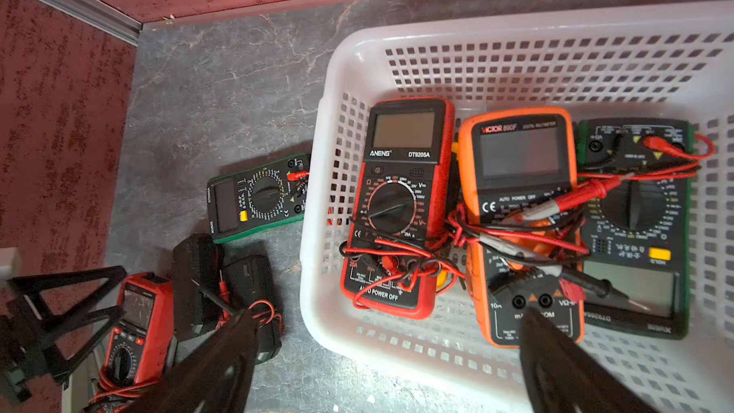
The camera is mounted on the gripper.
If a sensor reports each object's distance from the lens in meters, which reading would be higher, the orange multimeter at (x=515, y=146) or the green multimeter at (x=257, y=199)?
the green multimeter
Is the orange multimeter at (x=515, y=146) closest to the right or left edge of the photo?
right
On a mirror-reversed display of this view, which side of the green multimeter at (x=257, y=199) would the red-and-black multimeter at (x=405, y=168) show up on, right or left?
left
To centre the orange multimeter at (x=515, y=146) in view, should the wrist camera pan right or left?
right
